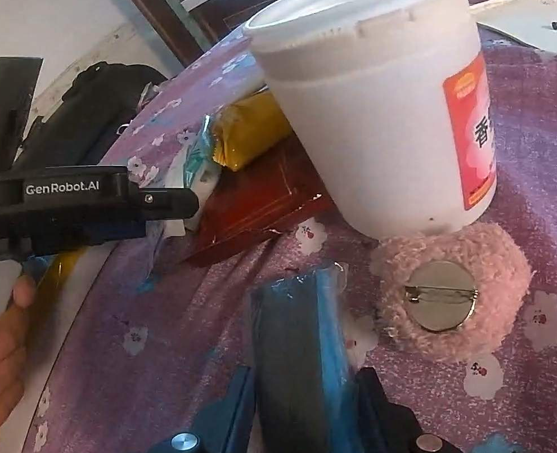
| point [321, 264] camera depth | 0.159m |
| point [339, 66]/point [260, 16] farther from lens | point [260, 16] |
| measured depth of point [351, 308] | 0.138m |
